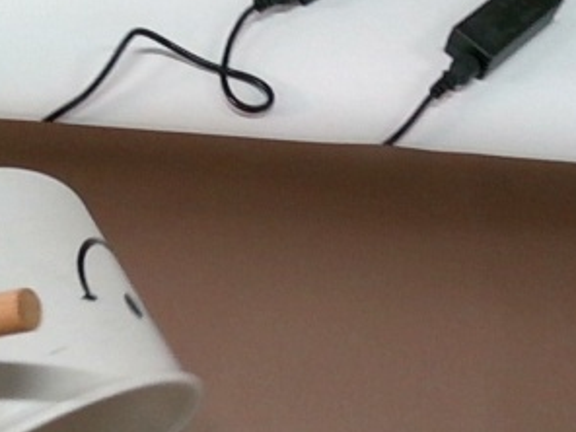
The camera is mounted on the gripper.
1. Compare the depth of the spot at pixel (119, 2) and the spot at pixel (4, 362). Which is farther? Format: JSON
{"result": "spot at pixel (119, 2)"}
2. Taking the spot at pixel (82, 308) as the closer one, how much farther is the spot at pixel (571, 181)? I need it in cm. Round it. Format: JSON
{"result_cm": 39}
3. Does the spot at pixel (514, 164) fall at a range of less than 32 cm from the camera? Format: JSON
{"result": false}
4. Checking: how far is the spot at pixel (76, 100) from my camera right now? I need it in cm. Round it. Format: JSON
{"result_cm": 60}
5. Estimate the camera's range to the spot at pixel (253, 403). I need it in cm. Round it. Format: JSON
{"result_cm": 49}
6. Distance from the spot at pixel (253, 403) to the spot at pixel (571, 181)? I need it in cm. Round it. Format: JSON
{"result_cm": 31}
